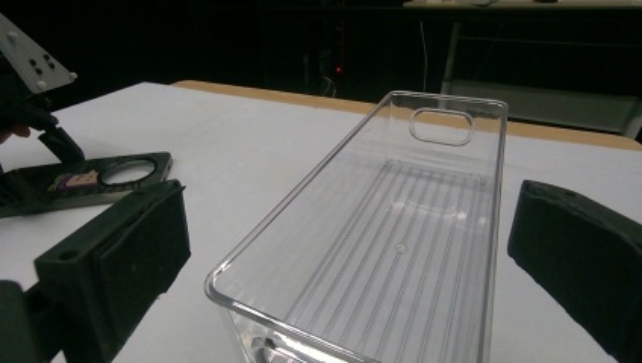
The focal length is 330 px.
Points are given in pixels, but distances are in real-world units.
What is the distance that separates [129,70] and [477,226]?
1.55 m

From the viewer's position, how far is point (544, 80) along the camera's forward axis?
147.2 cm

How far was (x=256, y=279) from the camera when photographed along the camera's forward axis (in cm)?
16.1

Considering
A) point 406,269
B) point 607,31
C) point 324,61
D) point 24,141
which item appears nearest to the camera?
point 406,269

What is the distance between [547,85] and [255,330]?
5.846ft

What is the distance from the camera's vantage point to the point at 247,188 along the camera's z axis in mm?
315

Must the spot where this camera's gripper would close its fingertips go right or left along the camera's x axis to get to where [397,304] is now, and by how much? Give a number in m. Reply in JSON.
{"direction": "right", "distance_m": 0.038}

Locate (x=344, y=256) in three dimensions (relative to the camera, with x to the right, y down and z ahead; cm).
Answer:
(1.7, 5.4, 23.5)

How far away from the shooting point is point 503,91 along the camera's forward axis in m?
1.55

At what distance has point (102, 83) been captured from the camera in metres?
1.30

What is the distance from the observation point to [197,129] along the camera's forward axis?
44.4cm

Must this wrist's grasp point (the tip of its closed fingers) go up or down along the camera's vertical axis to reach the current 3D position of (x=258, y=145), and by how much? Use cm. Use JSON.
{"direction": "up", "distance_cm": 4.9}

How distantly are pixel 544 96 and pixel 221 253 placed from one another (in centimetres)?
170.8

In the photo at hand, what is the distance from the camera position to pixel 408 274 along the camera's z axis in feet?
0.72

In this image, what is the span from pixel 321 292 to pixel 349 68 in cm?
203.4

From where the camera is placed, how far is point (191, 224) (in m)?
0.27

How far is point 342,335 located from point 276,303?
41 millimetres

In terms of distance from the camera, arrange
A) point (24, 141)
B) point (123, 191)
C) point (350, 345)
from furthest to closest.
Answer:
point (24, 141), point (123, 191), point (350, 345)

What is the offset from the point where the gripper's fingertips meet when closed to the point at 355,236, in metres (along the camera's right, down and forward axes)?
(0.018, 0.036, 0.139)

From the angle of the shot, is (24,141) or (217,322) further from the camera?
(24,141)

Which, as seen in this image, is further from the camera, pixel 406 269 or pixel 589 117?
pixel 589 117

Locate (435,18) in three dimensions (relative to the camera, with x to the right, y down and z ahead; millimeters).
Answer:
(360, -508, 1023)

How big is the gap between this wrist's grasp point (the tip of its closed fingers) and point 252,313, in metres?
0.05

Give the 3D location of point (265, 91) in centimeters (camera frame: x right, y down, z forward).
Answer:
(-10.4, -17.3, 63.3)

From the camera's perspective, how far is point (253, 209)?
0.29 m

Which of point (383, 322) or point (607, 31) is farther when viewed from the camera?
point (607, 31)

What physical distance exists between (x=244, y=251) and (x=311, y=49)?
2.03 metres
